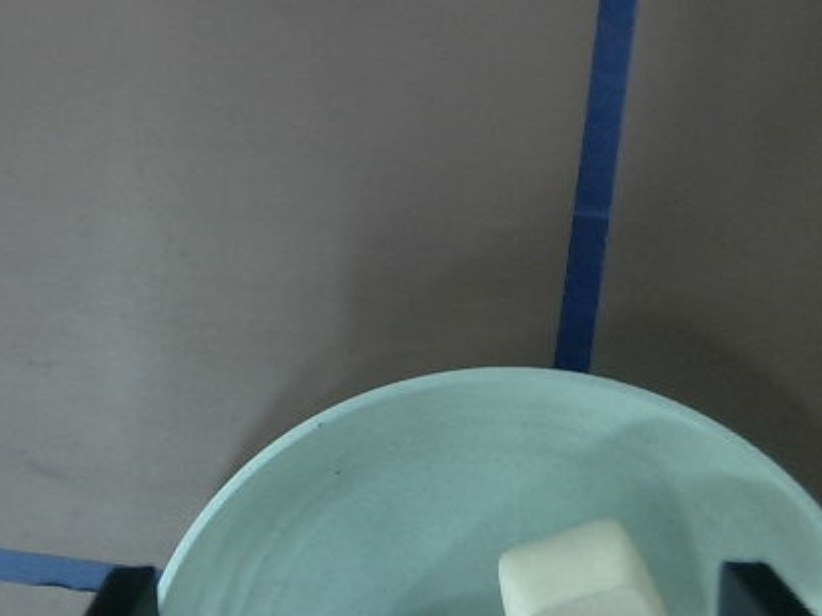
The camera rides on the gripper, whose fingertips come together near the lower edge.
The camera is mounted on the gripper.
To line the gripper up with the plate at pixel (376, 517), it needs to move 8 mm left.
The remaining forward travel before the fingers are even with the plate is 96 mm.
